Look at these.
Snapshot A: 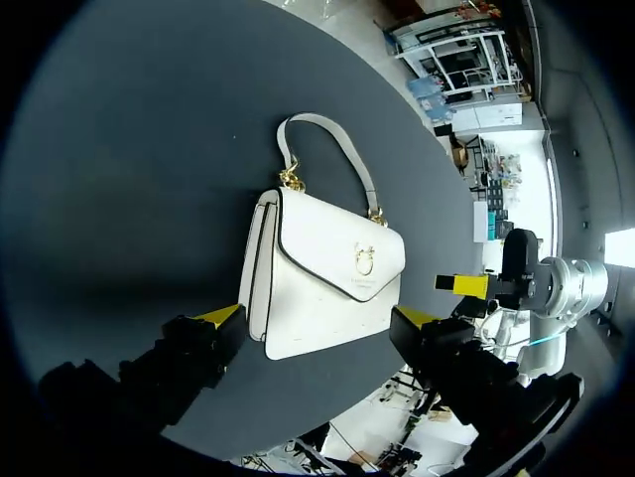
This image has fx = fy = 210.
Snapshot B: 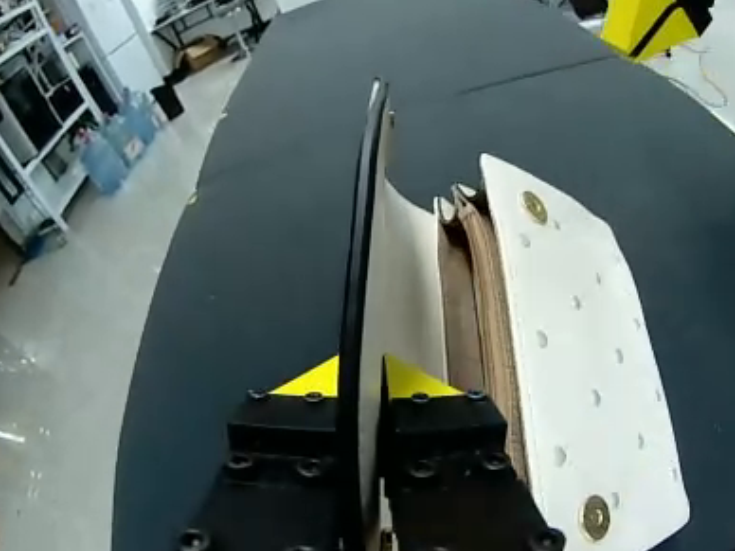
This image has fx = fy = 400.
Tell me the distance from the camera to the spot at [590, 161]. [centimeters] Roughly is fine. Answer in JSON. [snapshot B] {"result_cm": 35}
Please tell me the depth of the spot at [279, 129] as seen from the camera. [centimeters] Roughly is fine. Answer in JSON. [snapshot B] {"result_cm": 59}
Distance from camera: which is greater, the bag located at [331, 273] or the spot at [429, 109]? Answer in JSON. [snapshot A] {"result": "spot at [429, 109]"}
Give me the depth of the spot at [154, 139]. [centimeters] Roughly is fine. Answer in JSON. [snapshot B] {"result_cm": 321}
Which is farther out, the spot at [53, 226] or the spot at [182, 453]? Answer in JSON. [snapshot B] {"result": "spot at [53, 226]"}
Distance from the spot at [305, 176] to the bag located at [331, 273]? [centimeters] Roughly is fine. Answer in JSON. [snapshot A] {"result_cm": 11}
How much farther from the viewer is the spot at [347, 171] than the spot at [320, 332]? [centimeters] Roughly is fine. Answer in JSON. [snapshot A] {"result_cm": 10}
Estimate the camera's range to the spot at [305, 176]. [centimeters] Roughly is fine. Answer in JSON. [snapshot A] {"result_cm": 23}
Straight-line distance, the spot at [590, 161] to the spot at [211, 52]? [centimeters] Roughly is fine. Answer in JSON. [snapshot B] {"result_cm": 531}
